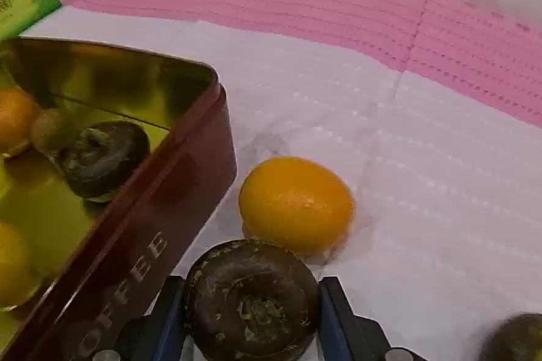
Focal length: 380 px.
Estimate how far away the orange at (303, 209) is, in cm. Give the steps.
Real size ~ 4.2 cm
Opposite edges: (242, 182), (350, 230)
Apparent size = sqrt((350 - 242)**2 + (230 - 182)**2) = 118 px
Depth = focal length * real size / apparent size = 380 * 4.2 / 118 = 13.5 cm
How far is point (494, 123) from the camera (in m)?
0.185
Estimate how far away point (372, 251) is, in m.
0.145
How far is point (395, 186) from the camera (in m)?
0.164
